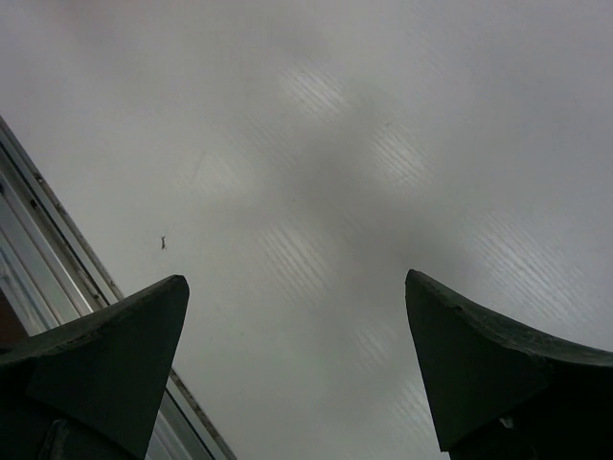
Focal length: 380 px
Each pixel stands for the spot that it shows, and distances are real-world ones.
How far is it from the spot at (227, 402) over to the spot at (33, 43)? approx 44.6 cm
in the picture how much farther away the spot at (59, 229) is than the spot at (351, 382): 11.7 cm more distance.
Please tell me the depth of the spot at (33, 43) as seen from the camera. Approximately 42.5 cm.
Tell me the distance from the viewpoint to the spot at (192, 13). Looks like 35.1 cm.
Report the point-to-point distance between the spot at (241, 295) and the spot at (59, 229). They're about 23.6 cm apart.
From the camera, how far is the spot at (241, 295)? About 32.5 cm.
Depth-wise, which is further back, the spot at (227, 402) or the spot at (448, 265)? It's the spot at (227, 402).
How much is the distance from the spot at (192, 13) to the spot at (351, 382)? I get 35.5 cm.
